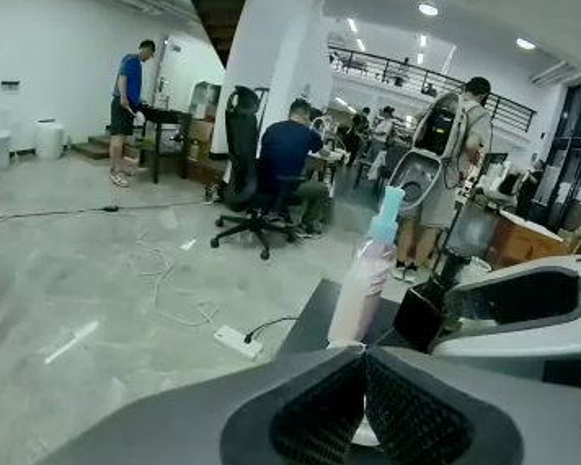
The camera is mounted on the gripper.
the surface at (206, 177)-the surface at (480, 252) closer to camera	surface at (480, 252)
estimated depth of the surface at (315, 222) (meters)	2.46
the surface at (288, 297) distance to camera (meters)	1.51
